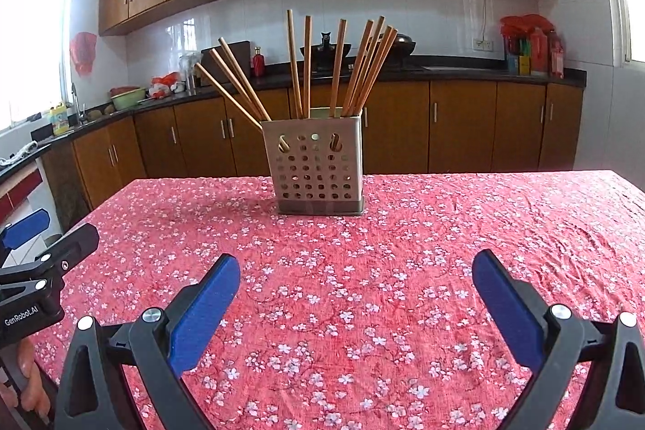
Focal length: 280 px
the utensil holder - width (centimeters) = 13
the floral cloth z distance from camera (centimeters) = 20
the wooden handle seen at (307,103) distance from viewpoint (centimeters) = 33
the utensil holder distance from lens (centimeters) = 37
